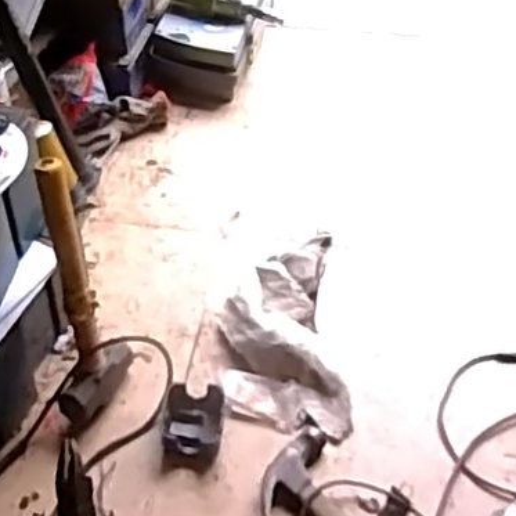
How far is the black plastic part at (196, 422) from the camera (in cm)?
99.5
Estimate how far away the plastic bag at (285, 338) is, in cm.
110.8
